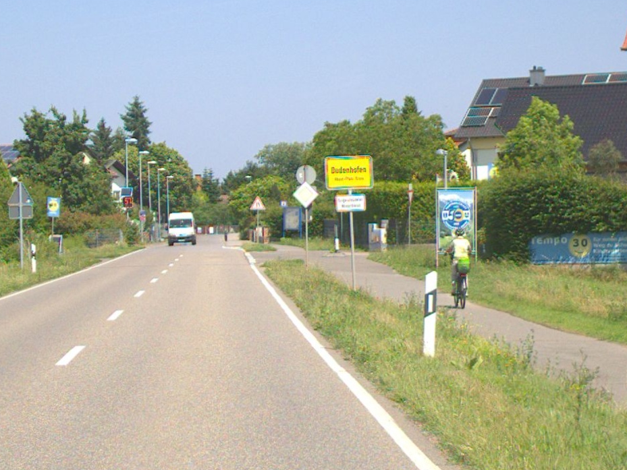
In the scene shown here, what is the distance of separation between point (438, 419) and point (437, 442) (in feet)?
5.31

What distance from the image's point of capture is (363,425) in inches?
678

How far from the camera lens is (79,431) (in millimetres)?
16647

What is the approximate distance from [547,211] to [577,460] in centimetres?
6298

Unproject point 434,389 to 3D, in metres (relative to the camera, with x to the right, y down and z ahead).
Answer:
(1.00, 1.26, 19.06)

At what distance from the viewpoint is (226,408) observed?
739 inches

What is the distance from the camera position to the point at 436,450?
15.4 m

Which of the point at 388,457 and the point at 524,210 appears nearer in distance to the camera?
the point at 388,457

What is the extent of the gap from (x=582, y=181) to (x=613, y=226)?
1775mm

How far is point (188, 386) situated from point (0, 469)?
7.19m

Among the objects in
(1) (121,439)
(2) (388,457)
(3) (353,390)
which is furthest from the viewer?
(3) (353,390)

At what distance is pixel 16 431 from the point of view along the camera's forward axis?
16.7 metres

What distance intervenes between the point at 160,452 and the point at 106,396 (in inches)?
185

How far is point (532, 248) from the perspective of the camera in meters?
76.8

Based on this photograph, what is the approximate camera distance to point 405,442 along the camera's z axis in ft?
52.4

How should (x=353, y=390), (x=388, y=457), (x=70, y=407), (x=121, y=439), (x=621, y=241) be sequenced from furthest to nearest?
(x=621, y=241) > (x=353, y=390) > (x=70, y=407) > (x=121, y=439) > (x=388, y=457)

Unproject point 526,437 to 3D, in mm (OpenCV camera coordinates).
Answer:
(1366, 1285, 14835)

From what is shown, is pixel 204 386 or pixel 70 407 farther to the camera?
pixel 204 386

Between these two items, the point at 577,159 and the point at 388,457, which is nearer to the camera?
the point at 388,457

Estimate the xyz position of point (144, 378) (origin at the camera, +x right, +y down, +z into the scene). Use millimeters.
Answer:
(-1633, 1382, 22369)

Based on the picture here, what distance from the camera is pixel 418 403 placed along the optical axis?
19.2 metres

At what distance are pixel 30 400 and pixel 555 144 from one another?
194 ft

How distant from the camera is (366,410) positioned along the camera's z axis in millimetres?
18668
